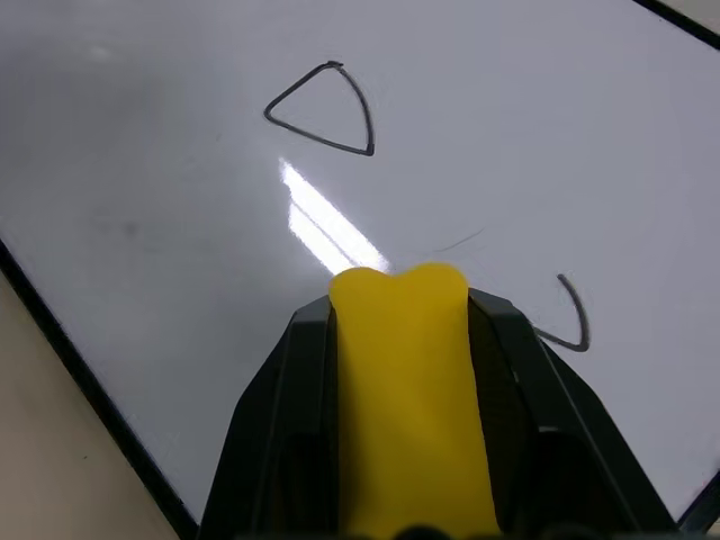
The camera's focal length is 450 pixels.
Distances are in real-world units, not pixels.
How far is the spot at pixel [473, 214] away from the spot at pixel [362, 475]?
About 107 millimeters, straight-line.

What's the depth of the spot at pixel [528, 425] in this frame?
The spot at pixel [528, 425] sits about 62 millimeters away.

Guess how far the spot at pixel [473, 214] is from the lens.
It's about 158 millimeters away.

